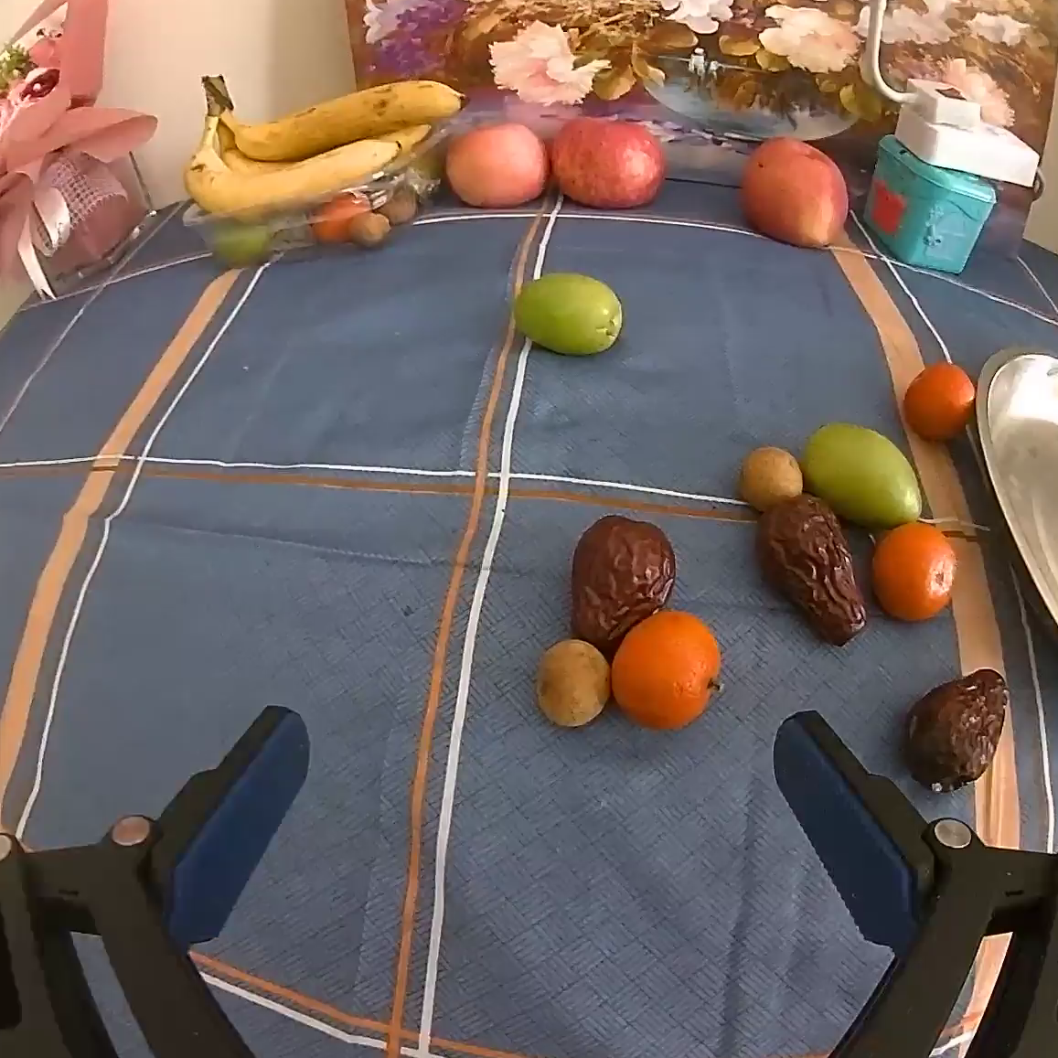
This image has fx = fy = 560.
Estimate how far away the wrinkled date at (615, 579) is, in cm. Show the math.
Physical size ≈ 4.3 cm
Endpoints: (575, 638), (654, 526)
Apparent size = √((654 - 575)² + (638 - 526)²) = 137 px
Distance = focal length · physical size / apparent size = 560 · 4.3 / 137 = 17.6 cm
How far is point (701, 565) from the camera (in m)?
0.197
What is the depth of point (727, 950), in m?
0.130
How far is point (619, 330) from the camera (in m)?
0.259
